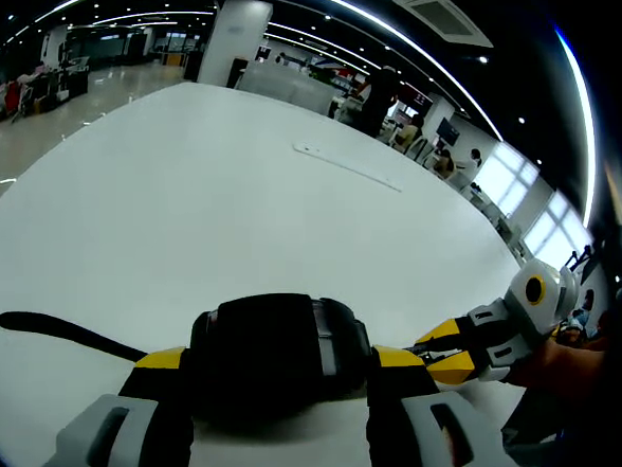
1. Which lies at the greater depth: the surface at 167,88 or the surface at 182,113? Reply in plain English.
Farther: the surface at 167,88
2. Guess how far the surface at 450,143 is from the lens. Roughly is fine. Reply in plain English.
Approximately 3746 mm.
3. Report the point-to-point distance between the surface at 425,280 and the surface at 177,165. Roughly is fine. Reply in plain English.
385 mm or so.
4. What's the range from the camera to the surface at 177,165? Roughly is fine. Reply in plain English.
That's 247 mm.
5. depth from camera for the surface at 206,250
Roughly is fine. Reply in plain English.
181 mm from the camera.
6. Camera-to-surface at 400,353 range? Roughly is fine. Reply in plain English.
About 90 mm from the camera.
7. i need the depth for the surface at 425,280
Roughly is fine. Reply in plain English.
It's roughly 298 mm from the lens.
